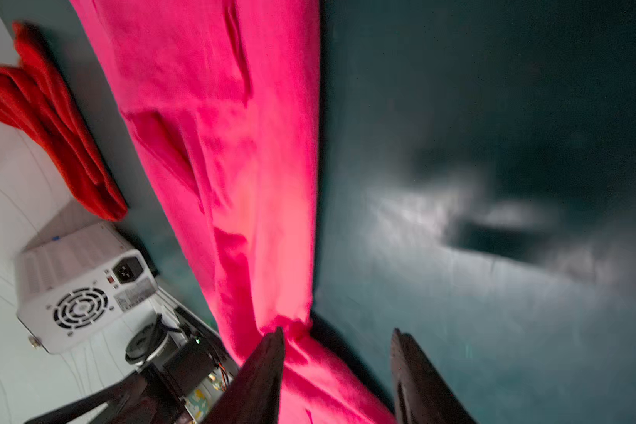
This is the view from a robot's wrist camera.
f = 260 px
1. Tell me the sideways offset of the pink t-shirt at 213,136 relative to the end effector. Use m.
0.070 m to the left
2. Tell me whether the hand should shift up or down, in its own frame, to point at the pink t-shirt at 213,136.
up
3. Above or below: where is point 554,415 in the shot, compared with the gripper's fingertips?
below
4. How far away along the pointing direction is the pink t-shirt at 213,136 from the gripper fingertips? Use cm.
9.5 cm
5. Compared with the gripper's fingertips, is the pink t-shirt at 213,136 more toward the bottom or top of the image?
top
